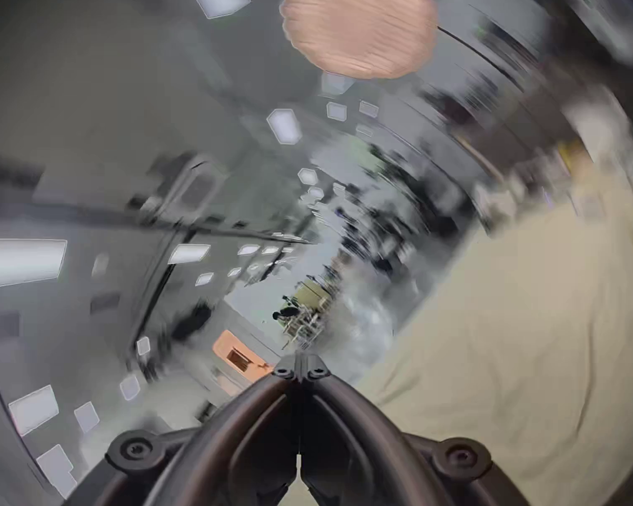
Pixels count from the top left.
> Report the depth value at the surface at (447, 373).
Along the camera's viewing axis, the surface at (447, 373) is 24.7 inches out.
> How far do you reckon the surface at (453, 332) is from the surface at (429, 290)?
Straight-line distance, the surface at (453, 332) to the surface at (429, 290): 75.3 inches.
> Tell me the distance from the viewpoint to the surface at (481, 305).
Looking through the camera, the surface at (481, 305) is about 28.0 inches away.
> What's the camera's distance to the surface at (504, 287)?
The depth of the surface at (504, 287) is 25.3 inches.
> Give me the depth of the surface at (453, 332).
The range from the camera to the surface at (453, 332) is 30.1 inches.
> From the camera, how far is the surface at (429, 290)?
Judging by eye, the surface at (429, 290) is 98.7 inches from the camera.
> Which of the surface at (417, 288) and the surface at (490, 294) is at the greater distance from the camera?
Measured from the camera, the farther of the surface at (417, 288) and the surface at (490, 294) is the surface at (417, 288).
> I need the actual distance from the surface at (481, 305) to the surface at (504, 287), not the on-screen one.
As the crow flies, the surface at (481, 305) to the surface at (504, 287) is 4.4 inches.
